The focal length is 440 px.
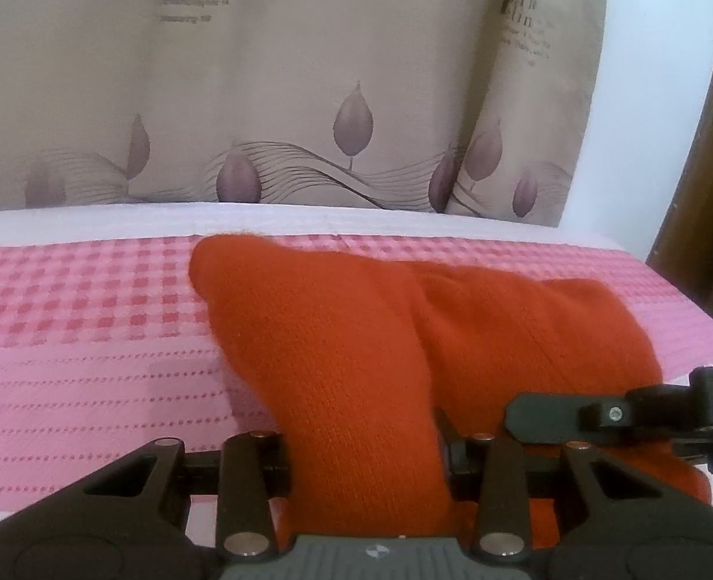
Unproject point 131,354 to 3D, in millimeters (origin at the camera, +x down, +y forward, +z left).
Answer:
(40, 256, 146)

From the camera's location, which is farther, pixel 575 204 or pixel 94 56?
pixel 575 204

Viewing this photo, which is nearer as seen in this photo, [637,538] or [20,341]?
[637,538]

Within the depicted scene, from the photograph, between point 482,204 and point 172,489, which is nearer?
point 172,489

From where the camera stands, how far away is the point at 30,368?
8.55 inches

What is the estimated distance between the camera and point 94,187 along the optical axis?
42.0 cm

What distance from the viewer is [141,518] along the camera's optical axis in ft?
0.20

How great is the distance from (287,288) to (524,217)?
2.103 ft

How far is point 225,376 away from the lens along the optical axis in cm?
26.2

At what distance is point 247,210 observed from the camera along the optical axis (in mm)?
488

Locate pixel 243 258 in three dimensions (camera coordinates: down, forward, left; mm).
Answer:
(-11, 145, 38)

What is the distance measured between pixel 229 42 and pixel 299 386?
1.402ft

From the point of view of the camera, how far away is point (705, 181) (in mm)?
853

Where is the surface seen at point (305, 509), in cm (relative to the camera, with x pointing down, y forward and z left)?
(5.3, 9.6, 1.3)

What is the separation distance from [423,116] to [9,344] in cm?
51.2

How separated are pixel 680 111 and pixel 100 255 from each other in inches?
41.24

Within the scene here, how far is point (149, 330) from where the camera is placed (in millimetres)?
281

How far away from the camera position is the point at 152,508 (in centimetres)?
6.4

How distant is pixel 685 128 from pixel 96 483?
1096 millimetres

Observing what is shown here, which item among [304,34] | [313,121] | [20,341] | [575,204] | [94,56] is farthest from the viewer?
[575,204]

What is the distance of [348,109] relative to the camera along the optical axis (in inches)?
19.55

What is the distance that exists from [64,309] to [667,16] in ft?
3.31

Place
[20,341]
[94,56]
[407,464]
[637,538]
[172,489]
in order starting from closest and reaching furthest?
[637,538] → [172,489] → [407,464] → [20,341] → [94,56]
